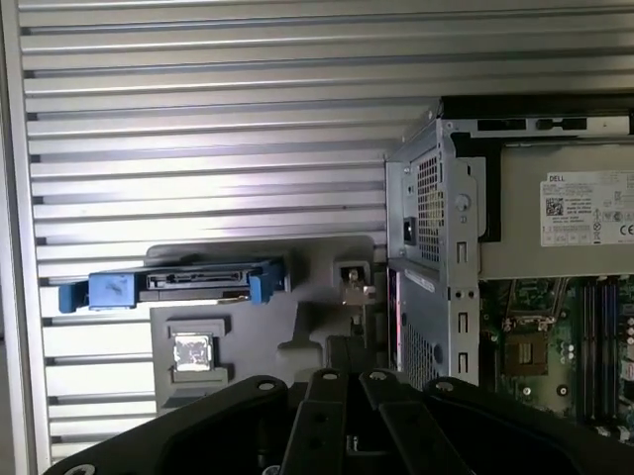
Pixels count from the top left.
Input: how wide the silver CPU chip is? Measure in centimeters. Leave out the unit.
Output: 3.6
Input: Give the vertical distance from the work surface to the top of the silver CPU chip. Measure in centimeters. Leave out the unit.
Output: 1.6
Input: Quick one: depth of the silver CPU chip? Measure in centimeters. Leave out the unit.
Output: 36.3
